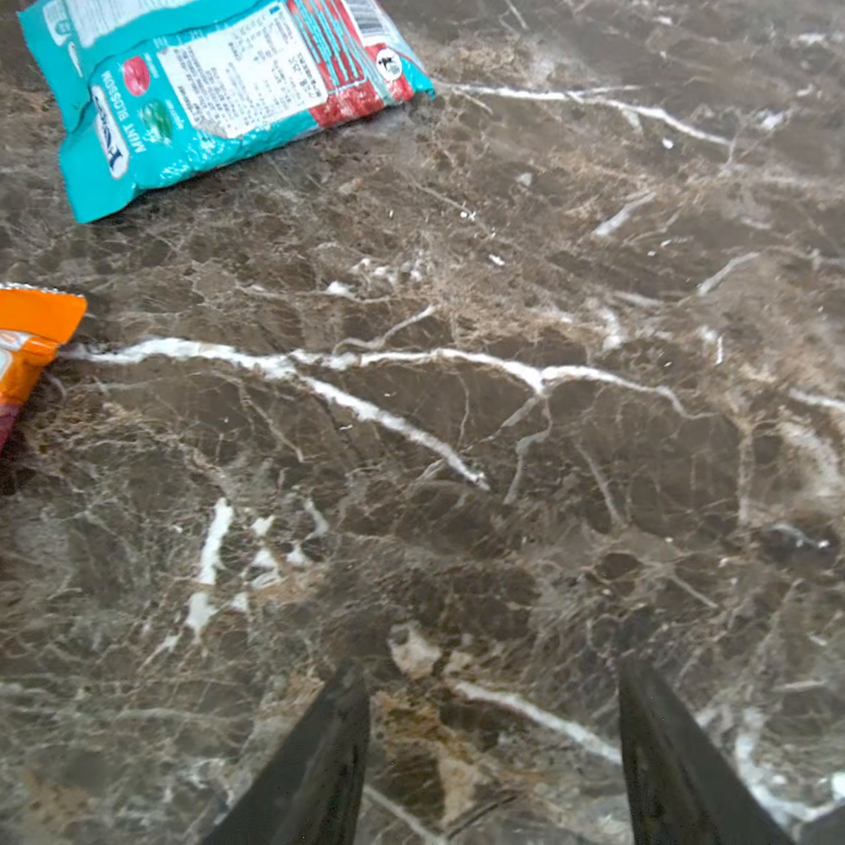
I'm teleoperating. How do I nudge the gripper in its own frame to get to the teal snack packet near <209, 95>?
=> left 12.1 cm, then up 11.3 cm, then forward 17.9 cm
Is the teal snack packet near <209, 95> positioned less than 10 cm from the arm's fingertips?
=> nope
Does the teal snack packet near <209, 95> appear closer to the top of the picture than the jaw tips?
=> yep
